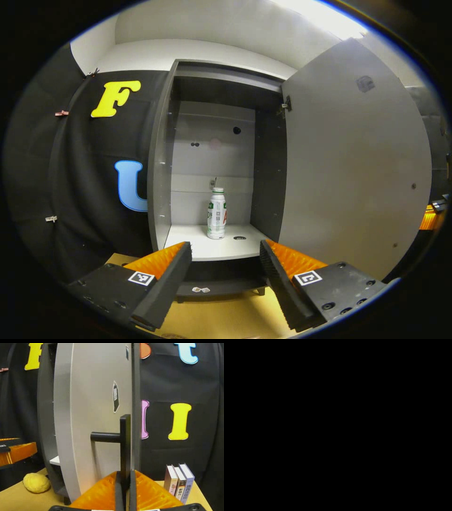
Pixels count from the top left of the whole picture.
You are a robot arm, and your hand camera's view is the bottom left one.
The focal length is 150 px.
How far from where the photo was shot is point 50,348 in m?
0.45

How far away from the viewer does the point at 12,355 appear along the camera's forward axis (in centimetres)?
84.7

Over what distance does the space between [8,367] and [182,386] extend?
1359mm

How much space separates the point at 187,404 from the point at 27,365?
3.879 ft

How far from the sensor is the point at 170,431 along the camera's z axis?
871mm

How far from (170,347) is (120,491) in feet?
3.23

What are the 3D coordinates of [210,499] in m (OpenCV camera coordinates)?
(0.716, 0.683, 0.773)

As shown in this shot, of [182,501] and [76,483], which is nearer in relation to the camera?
[76,483]

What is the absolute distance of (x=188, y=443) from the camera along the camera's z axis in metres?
0.87

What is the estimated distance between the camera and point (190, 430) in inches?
33.29

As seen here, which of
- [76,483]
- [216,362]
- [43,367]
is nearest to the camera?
[76,483]

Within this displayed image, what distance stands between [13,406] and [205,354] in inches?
58.91

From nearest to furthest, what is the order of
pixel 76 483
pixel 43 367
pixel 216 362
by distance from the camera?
pixel 76 483, pixel 43 367, pixel 216 362

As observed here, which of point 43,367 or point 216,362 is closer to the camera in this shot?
point 43,367

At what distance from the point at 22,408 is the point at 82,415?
104.6cm

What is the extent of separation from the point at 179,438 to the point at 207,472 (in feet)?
1.39

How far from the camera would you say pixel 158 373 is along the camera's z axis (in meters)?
0.80

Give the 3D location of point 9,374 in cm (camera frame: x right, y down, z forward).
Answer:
(-85.5, -43.2, 88.0)

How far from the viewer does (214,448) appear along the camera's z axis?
82.9 centimetres

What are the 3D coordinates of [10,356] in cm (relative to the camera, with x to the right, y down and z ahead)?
(-88.9, -61.3, 85.0)

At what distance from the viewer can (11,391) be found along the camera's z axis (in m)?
0.91

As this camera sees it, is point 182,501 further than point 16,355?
No

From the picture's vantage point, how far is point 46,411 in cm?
49.9
